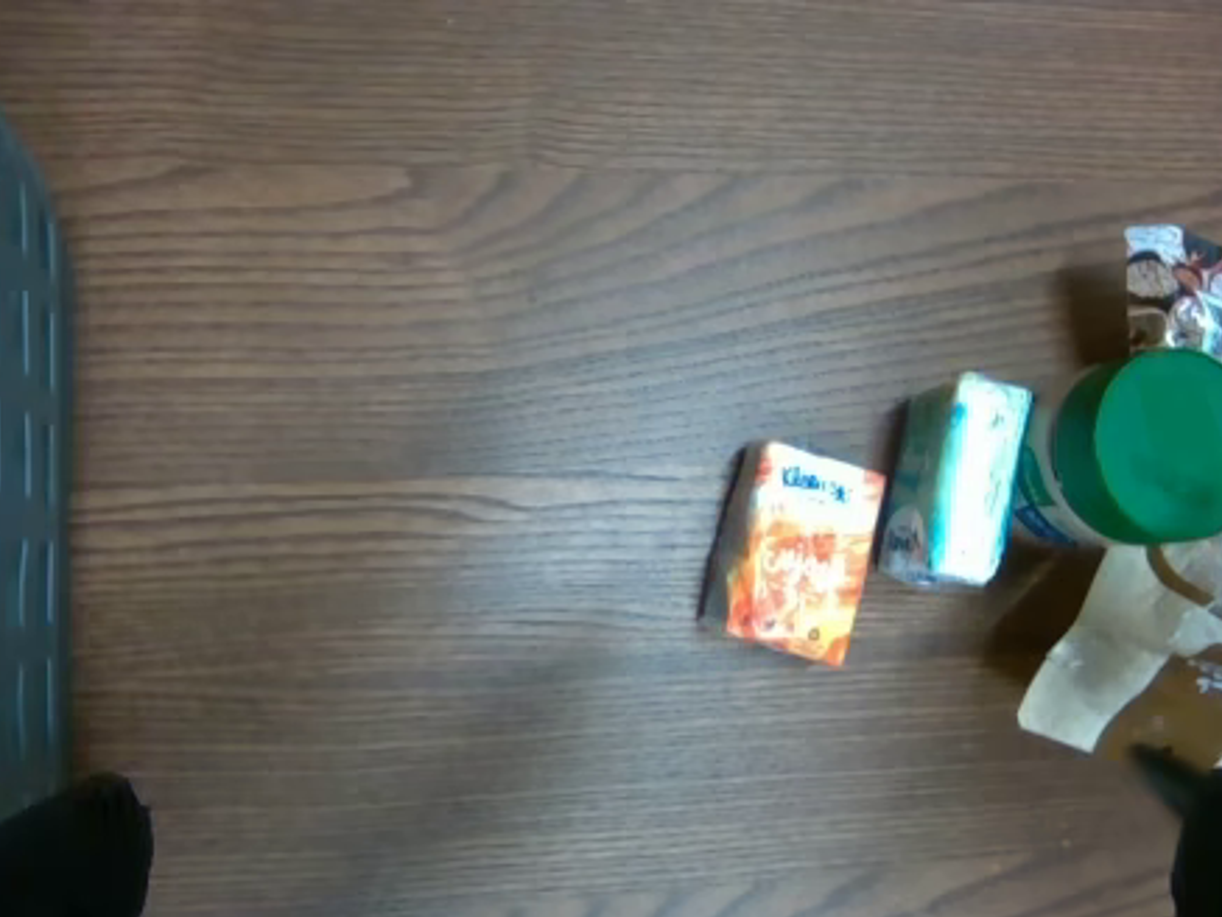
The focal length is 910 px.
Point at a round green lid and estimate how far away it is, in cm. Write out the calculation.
Location: (1159, 423)
Edge pixels: (1151, 354), (1168, 540)
Apparent span = √((1168 − 1151)² + (540 − 354)²) = 187 px
Physical span ≈ 6.2 cm
Distance = focal length × physical span / apparent span = 910 × 6.2 / 187 = 30.2 cm
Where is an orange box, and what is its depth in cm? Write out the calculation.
Location: (803, 513)
Edge pixels: (768, 644), (821, 459)
Apparent span = √((821 − 768)² + (644 − 459)²) = 192 px
Physical span ≈ 7.2 cm
Distance = focal length × physical span / apparent span = 910 × 7.2 / 192 = 34.1 cm
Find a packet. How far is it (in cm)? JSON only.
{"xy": [1181, 666], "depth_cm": 34.5}
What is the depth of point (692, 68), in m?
0.373
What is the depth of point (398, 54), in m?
0.355
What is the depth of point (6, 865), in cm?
7.7
